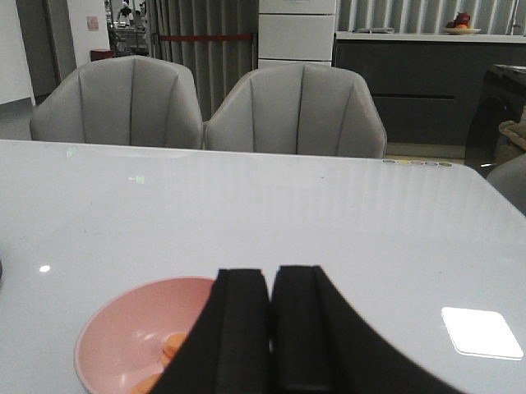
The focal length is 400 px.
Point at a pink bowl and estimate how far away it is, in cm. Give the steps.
Position in the image: (119, 344)
Edge pixels: (122, 294), (161, 353)
Size in pixels = √((161 - 122)² + (353 - 294)²) = 71 px
Real size ≈ 6.5 cm
Distance from the camera = focal length · real size / size in pixels = 400 · 6.5 / 71 = 36.6 cm
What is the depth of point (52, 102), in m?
1.107
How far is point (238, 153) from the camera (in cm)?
91.4
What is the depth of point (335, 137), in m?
1.131
